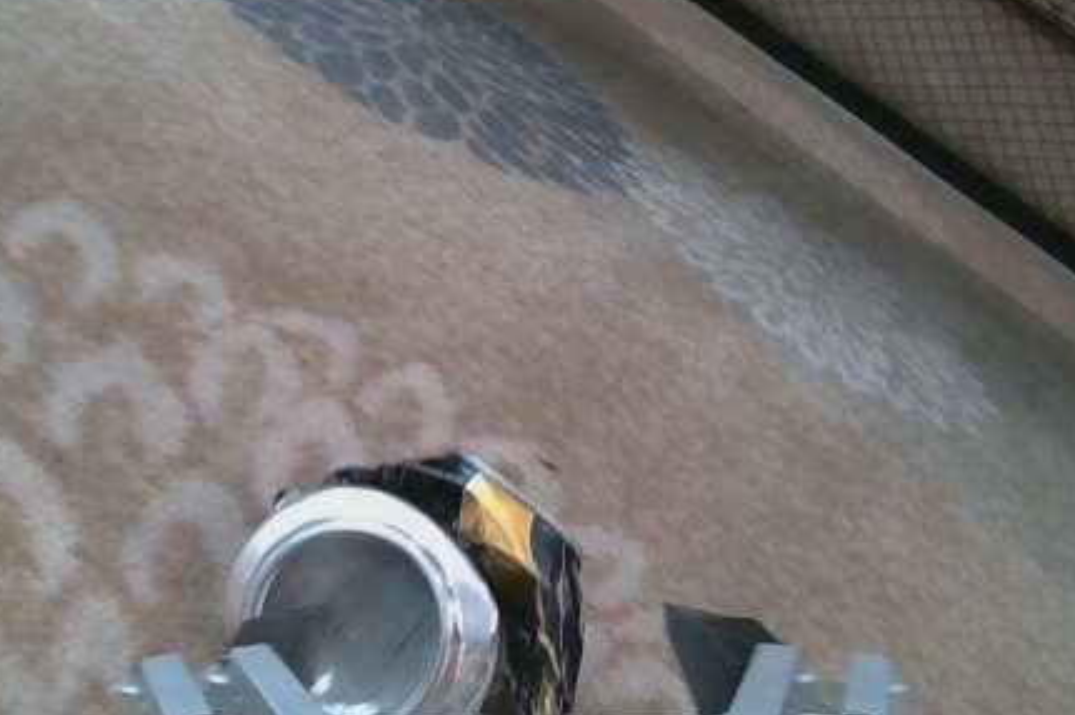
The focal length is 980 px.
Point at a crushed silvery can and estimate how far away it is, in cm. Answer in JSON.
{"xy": [408, 588], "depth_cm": 22.3}
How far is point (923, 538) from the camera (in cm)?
48.1
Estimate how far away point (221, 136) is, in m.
0.43
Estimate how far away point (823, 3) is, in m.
1.50
